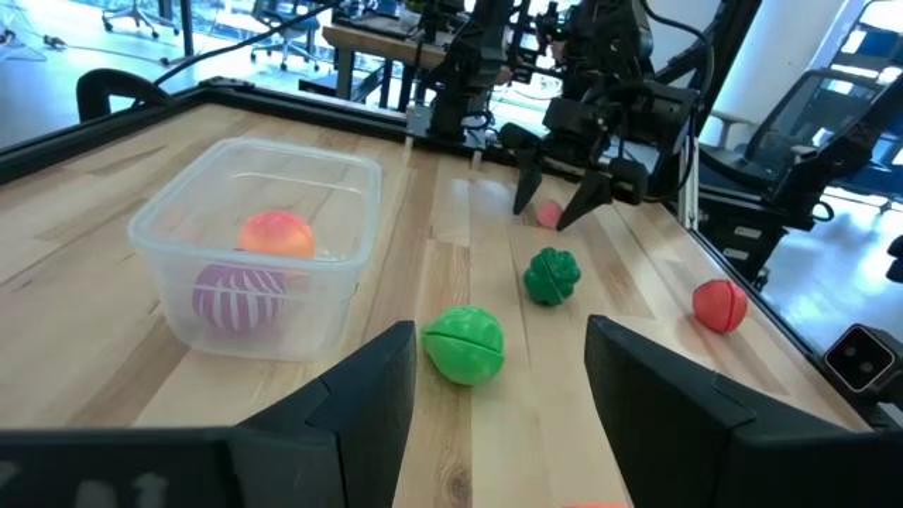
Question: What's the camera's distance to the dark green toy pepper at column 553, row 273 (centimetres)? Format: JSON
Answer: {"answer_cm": 38.7}

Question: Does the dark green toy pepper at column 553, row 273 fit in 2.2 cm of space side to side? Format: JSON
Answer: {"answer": false}

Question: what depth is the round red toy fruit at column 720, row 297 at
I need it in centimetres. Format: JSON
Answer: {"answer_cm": 42.1}

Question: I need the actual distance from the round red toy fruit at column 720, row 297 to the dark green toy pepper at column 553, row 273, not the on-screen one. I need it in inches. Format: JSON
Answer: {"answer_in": 6.6}

